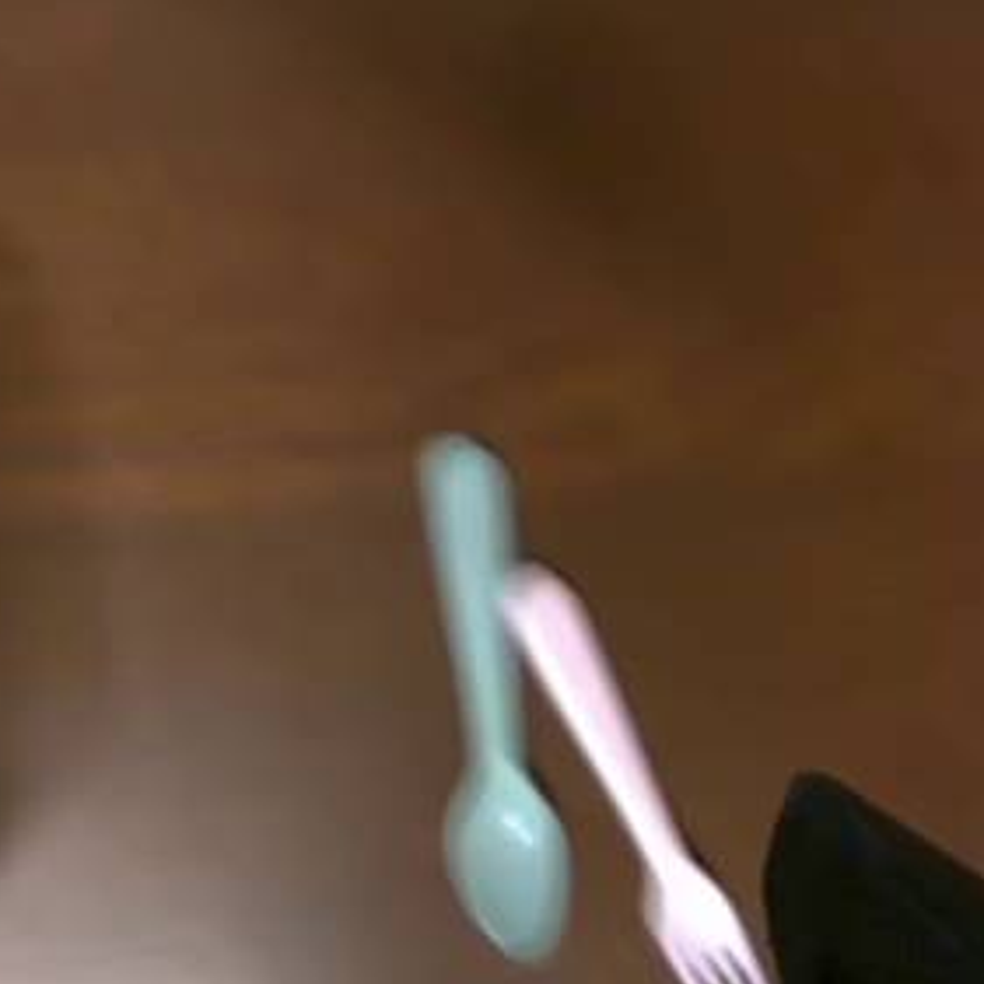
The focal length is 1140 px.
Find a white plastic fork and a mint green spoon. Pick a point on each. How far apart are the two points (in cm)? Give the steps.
White plastic fork: pixel (698, 929), depth ~ 36.5 cm
Mint green spoon: pixel (502, 842), depth ~ 36.0 cm
Gap in the image plane ~ 7.1 cm
Depth gap = 36.5 - 36.0 = 0.5 cm
Total distance = sqrt(gap in the image plane**2 + depth gap**2) = sqrt(7.1**2 + 0.5**2) = 7.1 cm
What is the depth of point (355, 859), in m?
0.365
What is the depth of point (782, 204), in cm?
39.3
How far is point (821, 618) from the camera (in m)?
0.377
